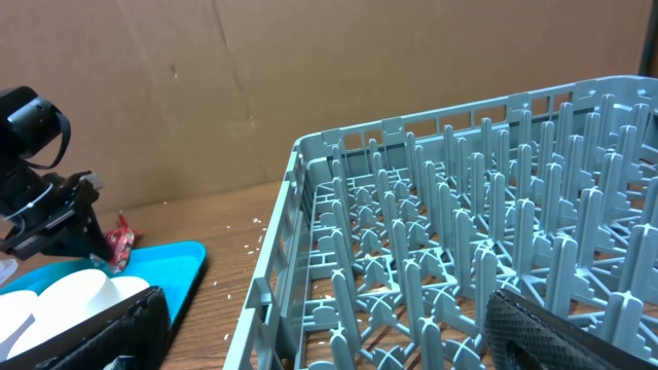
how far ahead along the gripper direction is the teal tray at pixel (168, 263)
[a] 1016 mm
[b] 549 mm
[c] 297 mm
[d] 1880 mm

c

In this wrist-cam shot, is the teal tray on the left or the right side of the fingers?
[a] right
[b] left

b

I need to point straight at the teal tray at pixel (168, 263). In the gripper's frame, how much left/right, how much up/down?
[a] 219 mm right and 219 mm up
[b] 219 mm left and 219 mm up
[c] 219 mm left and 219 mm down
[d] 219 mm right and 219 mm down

c

